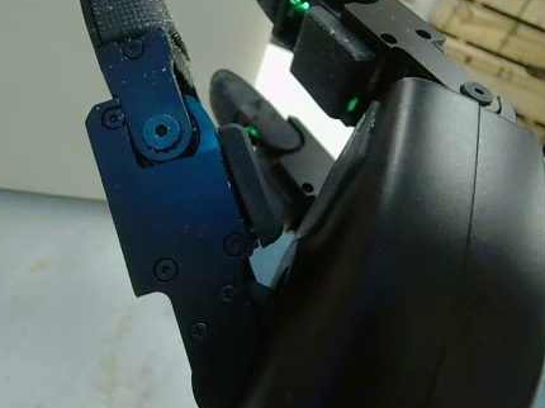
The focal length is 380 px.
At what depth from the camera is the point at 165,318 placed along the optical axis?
0.524 feet

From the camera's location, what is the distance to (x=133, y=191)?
6.8 cm

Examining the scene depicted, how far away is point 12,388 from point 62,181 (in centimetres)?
8.7

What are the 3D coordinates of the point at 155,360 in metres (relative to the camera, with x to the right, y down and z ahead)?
(-0.043, 0.057, 0.147)

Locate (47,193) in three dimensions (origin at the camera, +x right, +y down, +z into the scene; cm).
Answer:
(-10.5, -0.5, 18.1)

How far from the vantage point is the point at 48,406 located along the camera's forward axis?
0.127 m

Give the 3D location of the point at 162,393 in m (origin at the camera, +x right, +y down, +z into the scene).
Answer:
(-0.038, 0.065, 0.140)

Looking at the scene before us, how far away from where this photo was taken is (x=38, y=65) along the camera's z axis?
0.146m

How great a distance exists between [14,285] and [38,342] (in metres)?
0.027

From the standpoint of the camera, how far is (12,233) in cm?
16.5

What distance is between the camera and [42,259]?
0.161 meters

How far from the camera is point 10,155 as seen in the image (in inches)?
6.56

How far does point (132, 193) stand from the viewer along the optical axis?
68 millimetres

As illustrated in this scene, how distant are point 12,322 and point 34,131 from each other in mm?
76

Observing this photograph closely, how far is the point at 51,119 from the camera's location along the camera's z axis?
0.160m
